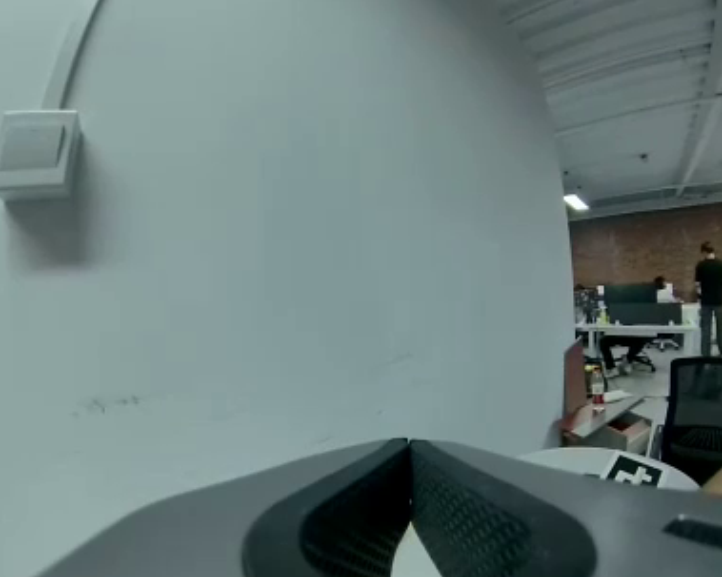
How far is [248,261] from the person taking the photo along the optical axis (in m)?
0.382

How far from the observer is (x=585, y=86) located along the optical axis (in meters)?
1.663

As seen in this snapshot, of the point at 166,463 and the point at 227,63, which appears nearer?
the point at 166,463

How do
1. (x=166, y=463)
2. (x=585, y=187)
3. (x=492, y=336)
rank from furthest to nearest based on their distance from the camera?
(x=585, y=187) → (x=492, y=336) → (x=166, y=463)

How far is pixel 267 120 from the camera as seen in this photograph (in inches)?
15.79

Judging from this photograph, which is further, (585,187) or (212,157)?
(585,187)

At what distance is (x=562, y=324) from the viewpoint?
128.6 centimetres

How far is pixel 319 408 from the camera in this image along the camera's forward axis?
42.6cm

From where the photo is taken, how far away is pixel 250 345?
375 mm

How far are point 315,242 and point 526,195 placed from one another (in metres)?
0.994

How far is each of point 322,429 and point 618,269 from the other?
6.330 m

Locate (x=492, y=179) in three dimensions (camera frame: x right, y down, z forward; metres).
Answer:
(0.412, -0.356, 0.829)

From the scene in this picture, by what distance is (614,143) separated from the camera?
2.434 meters

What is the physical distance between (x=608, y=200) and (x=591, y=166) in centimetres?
186.6

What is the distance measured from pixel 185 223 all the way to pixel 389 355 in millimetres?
385

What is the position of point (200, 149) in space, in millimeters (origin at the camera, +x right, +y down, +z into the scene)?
(-214, -181, 346)

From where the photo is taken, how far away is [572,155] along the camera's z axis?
114.68 inches

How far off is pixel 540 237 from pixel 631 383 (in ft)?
10.445

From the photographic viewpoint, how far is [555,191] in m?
1.338

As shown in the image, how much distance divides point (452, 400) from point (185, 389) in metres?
0.551

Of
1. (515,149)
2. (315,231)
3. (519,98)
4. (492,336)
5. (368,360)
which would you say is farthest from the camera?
(519,98)

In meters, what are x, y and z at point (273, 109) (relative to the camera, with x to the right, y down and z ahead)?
(-0.142, -0.274, 0.406)

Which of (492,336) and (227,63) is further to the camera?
(492,336)
